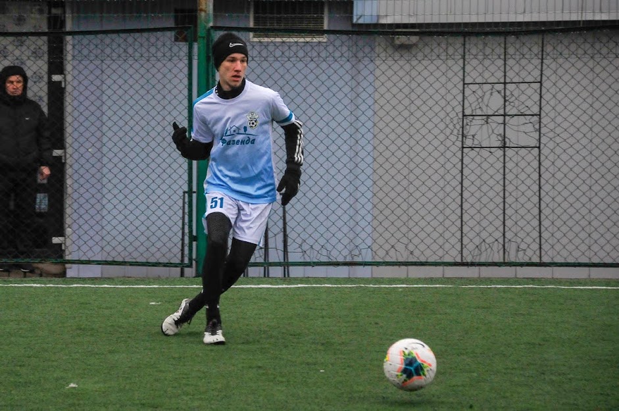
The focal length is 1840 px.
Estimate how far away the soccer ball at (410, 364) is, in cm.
793.7
